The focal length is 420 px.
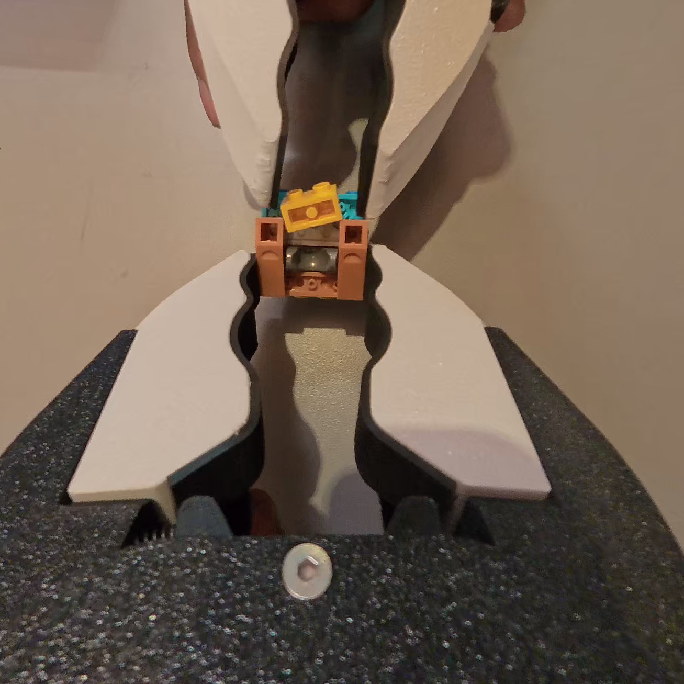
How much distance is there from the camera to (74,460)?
0.07 meters

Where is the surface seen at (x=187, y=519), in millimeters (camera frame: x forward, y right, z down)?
(61, -22, 23)

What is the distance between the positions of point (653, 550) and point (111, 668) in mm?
66

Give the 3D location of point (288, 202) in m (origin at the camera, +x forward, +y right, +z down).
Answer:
(0.113, -0.016, -0.041)

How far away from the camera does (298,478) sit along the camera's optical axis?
157mm

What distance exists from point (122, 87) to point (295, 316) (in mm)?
134

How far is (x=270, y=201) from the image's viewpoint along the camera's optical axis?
4.37 inches

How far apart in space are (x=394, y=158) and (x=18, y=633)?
0.355ft

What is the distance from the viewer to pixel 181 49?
0.560 ft

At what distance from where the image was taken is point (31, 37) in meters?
0.17

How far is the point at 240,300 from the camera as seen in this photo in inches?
3.95

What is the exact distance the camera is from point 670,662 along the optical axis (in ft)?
0.18

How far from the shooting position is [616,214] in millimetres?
166

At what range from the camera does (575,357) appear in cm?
16.1

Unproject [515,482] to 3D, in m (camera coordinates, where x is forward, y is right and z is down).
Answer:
(0.069, 0.025, 0.020)
